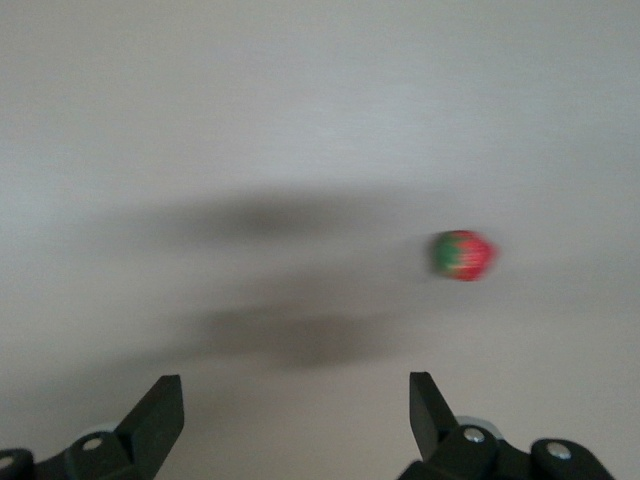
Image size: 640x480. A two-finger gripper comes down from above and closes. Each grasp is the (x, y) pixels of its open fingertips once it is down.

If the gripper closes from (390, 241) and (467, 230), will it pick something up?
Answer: No

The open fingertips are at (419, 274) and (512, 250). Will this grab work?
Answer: Yes

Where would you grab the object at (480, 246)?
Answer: [[461, 293], [467, 217]]

